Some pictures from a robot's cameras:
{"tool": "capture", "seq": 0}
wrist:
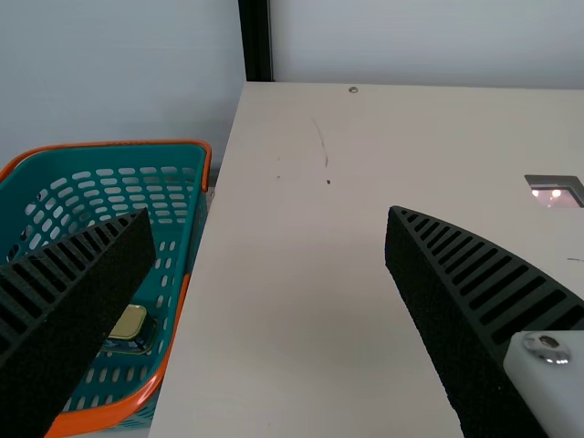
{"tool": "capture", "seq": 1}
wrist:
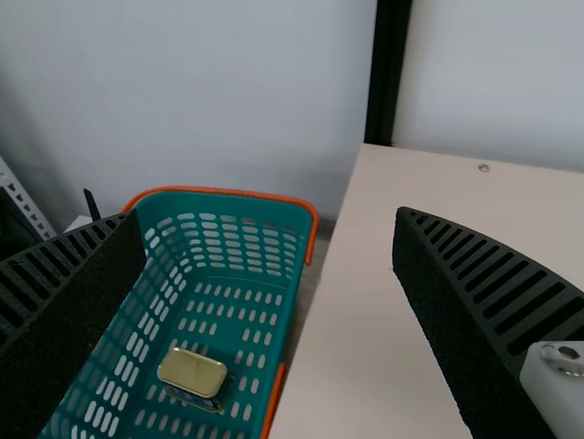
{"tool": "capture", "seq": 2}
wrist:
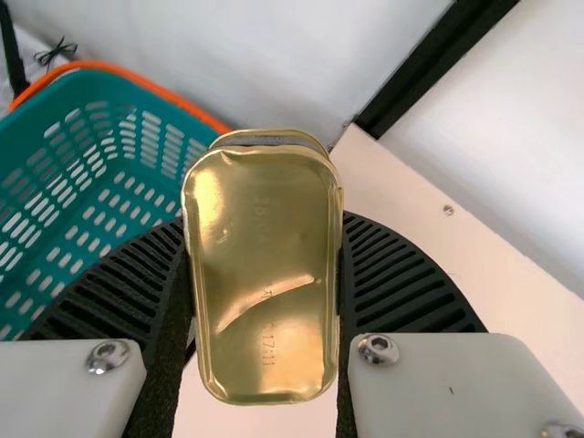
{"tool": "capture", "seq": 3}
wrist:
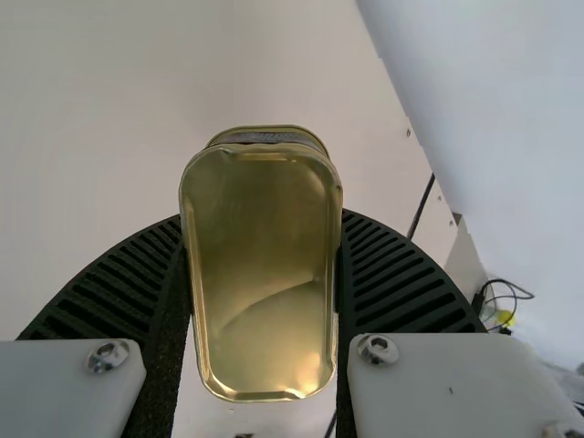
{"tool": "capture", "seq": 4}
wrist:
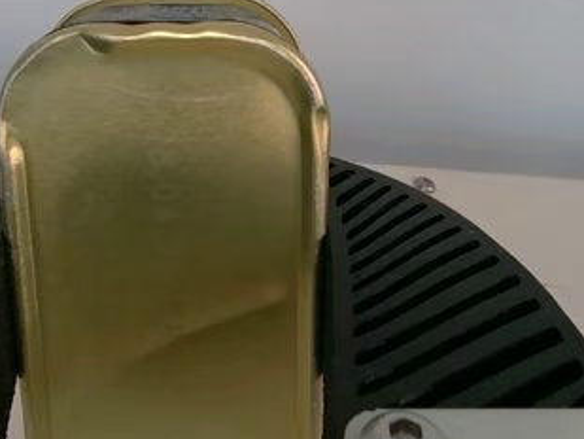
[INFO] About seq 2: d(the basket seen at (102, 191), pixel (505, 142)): 556 millimetres.
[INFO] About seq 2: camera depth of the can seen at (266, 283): 112 millimetres.
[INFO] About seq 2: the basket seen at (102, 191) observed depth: 531 millimetres.
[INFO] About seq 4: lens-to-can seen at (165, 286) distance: 109 millimetres.
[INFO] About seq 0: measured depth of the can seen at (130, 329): 462 millimetres.
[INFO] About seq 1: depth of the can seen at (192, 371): 505 millimetres.
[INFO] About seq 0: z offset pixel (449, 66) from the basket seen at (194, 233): 178 millimetres.
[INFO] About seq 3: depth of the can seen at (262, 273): 112 millimetres.
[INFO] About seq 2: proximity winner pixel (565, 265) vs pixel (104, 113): Pixel (104, 113).
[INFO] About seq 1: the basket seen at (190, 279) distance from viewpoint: 665 millimetres.
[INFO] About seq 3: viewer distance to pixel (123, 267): 100 millimetres.
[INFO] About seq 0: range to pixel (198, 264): 339 millimetres.
